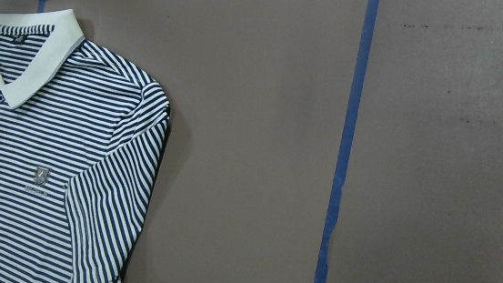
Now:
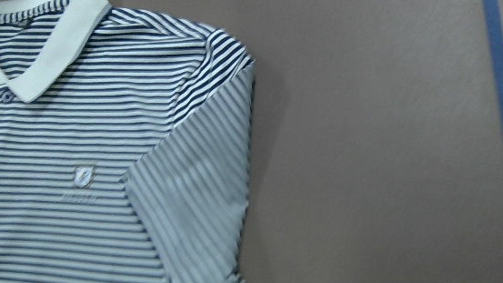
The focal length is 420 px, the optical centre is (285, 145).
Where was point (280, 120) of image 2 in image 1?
[179, 168]
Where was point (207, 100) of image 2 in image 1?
[132, 139]
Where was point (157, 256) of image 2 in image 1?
[72, 252]
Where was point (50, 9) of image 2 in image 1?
[39, 32]
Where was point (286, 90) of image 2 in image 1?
[189, 145]
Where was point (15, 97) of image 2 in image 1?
[5, 100]
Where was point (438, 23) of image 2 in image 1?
[310, 118]
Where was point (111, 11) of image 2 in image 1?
[83, 43]
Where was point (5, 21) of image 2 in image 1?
[7, 33]
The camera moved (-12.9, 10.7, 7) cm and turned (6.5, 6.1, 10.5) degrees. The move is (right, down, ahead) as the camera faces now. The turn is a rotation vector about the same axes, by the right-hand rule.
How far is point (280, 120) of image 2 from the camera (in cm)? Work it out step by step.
In image 1: (179, 168)
Lens distortion: small
Corrected for the turn = (179, 168) rotated by (-6.5, -6.1, -10.5) degrees = (139, 242)
Shift in x = 139 - 280 = -141 px
Pixels from centre = 139 - 285 = -146 px
Depth = (focal length * move right - pixels from centre * move ahead) / shift = (420 * (-12.9) - (-146) * 7) / (-141) = (-5418 - (-1022)) / (-141) = -4396 / (-141) = 31.2 cm
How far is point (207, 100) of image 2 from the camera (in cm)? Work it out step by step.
In image 1: (132, 139)
Lens distortion: small
Corrected for the turn = (132, 139) rotated by (-6.5, -6.1, -10.5) degrees = (84, 221)
Shift in x = 84 - 207 = -123 px
Pixels from centre = 84 - 285 = -201 px
Depth = (focal length * move right - pixels from centre * move ahead) / shift = (420 * (-12.9) - (-201) * 7) / (-123) = (-5418 - (-1407)) / (-123) = -4011 / (-123) = 32.6 cm
